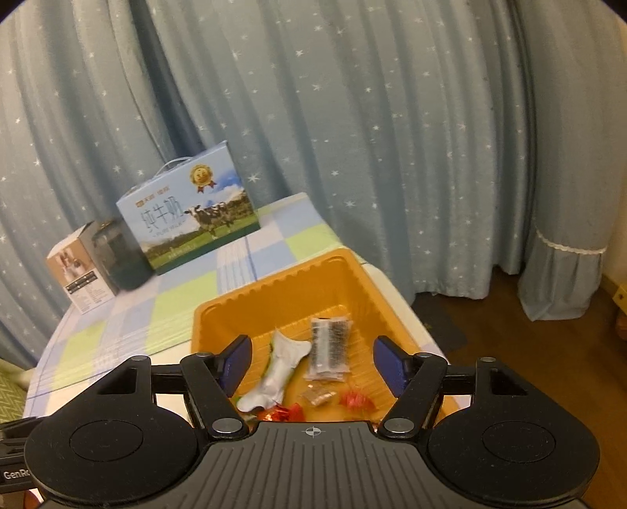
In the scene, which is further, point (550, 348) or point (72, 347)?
point (550, 348)

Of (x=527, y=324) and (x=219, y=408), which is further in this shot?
(x=527, y=324)

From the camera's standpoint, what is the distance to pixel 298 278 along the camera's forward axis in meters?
0.373

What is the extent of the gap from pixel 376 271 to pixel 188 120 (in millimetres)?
665

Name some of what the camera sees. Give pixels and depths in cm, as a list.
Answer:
- white packet [278,372]: 30.4 cm
- tray [274,298]: 37.5 cm
- red candy [355,401]: 25.6 cm
- black packet [329,347]: 31.1 cm

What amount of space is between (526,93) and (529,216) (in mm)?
548

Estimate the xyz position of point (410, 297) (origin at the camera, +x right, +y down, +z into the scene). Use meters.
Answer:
(0.447, 0.122, 1.294)

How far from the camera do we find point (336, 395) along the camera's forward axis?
0.283m

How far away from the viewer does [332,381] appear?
0.295 meters

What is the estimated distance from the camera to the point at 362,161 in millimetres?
829

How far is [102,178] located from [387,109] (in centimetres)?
92.0

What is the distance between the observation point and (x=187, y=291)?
1.750ft

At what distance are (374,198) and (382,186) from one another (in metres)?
0.068

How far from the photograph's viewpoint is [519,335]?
1.013 metres

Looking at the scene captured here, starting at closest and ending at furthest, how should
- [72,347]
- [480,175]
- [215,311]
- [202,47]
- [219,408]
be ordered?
1. [219,408]
2. [215,311]
3. [72,347]
4. [202,47]
5. [480,175]

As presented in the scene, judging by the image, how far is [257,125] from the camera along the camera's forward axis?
28.30 inches

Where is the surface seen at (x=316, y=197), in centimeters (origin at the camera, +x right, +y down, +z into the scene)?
(1.2, -22.2, 86.9)

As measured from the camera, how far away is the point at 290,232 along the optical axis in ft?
1.946
